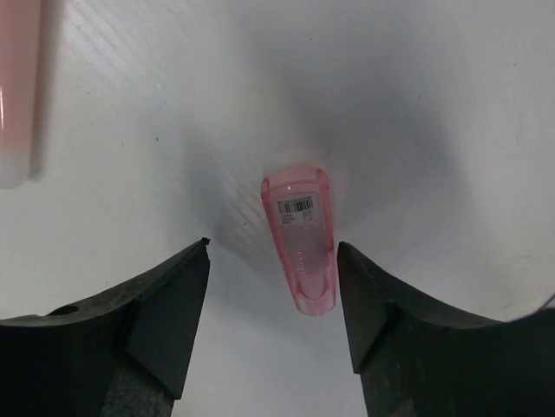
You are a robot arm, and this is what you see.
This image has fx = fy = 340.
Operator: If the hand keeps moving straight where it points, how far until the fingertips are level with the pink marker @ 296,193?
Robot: 0.2 inches
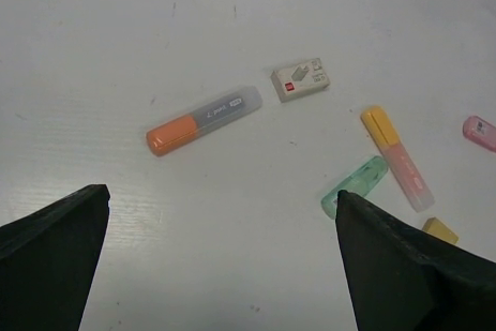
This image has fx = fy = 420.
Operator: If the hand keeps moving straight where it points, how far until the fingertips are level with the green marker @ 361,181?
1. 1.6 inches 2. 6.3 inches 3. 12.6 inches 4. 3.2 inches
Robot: 2
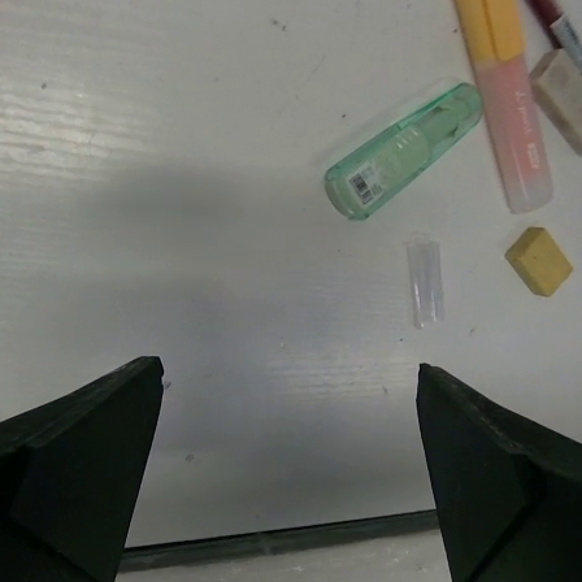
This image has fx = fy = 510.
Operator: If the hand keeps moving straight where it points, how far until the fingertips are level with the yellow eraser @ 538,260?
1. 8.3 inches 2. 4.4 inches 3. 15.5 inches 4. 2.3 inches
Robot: 2
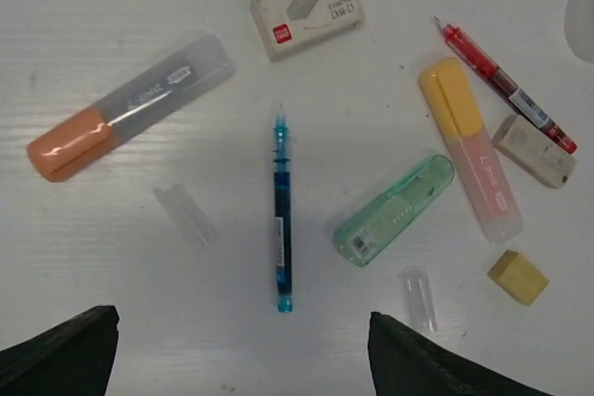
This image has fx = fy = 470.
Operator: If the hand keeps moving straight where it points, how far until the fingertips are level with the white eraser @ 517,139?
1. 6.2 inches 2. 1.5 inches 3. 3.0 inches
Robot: 1
